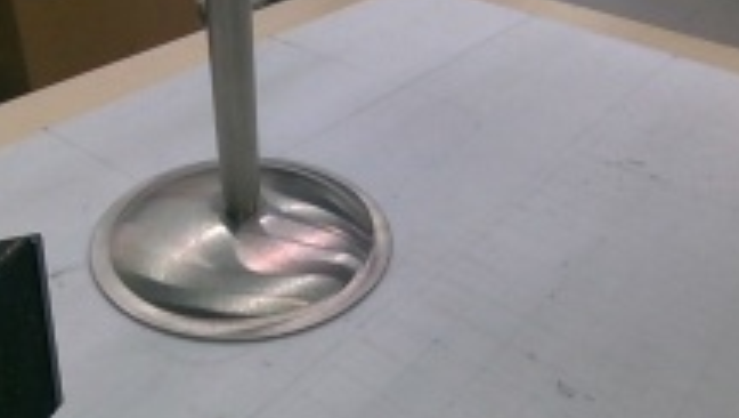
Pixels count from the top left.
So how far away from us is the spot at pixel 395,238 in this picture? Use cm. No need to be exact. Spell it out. thirty-nine centimetres
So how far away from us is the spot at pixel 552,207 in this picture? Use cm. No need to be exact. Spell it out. forty-two centimetres
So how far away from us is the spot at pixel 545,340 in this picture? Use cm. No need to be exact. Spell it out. thirty-three centimetres
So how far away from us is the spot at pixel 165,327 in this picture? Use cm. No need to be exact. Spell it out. thirty-two centimetres
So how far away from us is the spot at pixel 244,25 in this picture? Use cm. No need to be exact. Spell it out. thirty-one centimetres
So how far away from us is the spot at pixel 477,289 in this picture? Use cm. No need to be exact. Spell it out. thirty-six centimetres
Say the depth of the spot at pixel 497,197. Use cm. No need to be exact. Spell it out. forty-three centimetres
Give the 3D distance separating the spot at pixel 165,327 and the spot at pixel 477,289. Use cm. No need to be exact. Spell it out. fifteen centimetres
